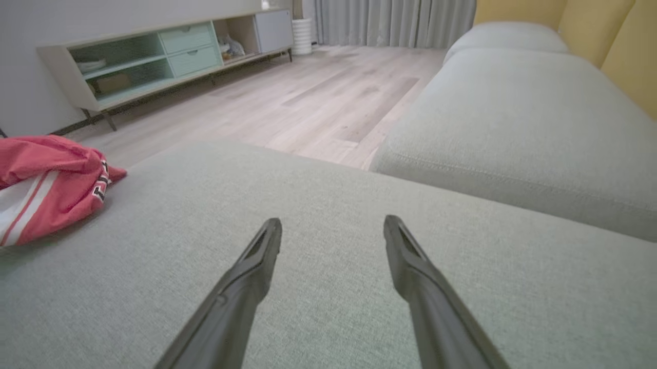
Given the garment at [45, 190] and the low sideboard at [154, 56], the farther one from the lens is the low sideboard.
Given the spot at pixel [187, 188] and the spot at pixel [345, 264], the farther one from the lens is the spot at pixel [187, 188].
Given the spot at pixel [133, 346] and the spot at pixel [344, 20], the farther one from the lens is the spot at pixel [344, 20].
Given the spot at pixel [216, 104] and the spot at pixel [108, 203], the farther one from the lens is the spot at pixel [216, 104].
The spot at pixel [258, 113] lies at roughly 1.622 m from the camera.
As the crow flies, the spot at pixel [133, 346] to the spot at pixel [187, 188] is 0.219 m.
